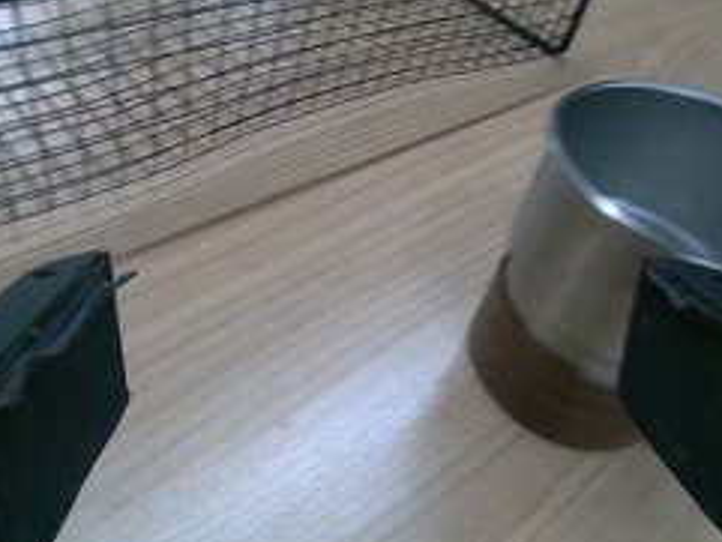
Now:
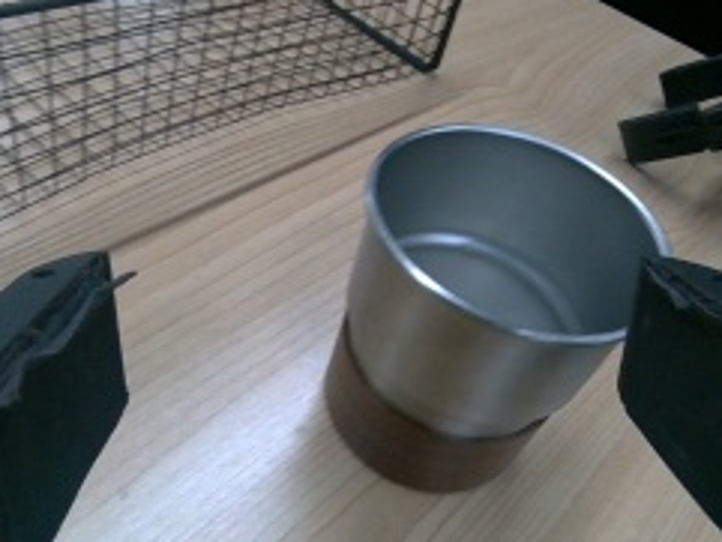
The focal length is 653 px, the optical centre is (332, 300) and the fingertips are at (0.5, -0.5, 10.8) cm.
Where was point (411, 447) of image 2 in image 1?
[566, 398]
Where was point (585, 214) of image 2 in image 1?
out of view
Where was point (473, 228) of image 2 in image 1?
[630, 190]
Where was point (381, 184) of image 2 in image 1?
[563, 129]
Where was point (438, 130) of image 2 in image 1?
[610, 85]
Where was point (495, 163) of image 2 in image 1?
[664, 123]
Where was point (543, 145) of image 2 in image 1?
[718, 104]
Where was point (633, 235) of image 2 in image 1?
out of view
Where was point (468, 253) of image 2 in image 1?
[626, 213]
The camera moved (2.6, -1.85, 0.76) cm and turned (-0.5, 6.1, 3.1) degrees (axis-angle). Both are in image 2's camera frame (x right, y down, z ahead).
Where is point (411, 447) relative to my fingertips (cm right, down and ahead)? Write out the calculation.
In image 1: (566, 398)
Lens distortion: small
Corrected for the turn = (566, 398) rotated by (0.5, -6.1, -3.1) degrees = (495, 379)
Disparity in x = 495 - 411 = 84 px
Pixels from centre = 495 - 332 = 163 px
Depth = (focal length * move right - pixels from centre * move ahead) / disparity = (653 * 2.6 - 163 * 0.76) / 84 = (1697.8 - 123.88) / 84 = 1573.92 / 84 = 18.7 cm
Right of the camera = (x - centre x) * depth / focal length = (411 - 332) * 18.7 / 653 = 2.3 cm
Down from the camera = (y - centre y) * depth / focal length = (447 - 300) * 18.7 / 653 = 4.2 cm
From the fingertips = (right, down, depth) - fingertips = (2.3, 4.2, 18.7) - (0.5, -0.5, 10.8) = (1.8, 4.7, 7.9) cm
Between the fingers? no
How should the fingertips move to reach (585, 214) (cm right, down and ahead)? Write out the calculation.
In image 1: out of view, so can't triangulate
Estimated depth ≈ 19.0 cm
Right of the camera = (x - centre x) * depth / focal length = (585 - 332) * 19.0 / 653 = 7.4 cm
Down from the camera = (y - centre y) * depth / focal length = (214 - 300) * 19.0 / 653 = -2.5 cm
From the fingertips = (right, down, depth) - fingertips = (7.4, -2.5, 19.0) - (0.5, -0.5, 10.8) = (6.9, -2.0, 8.2) cm
Between the fingers? no
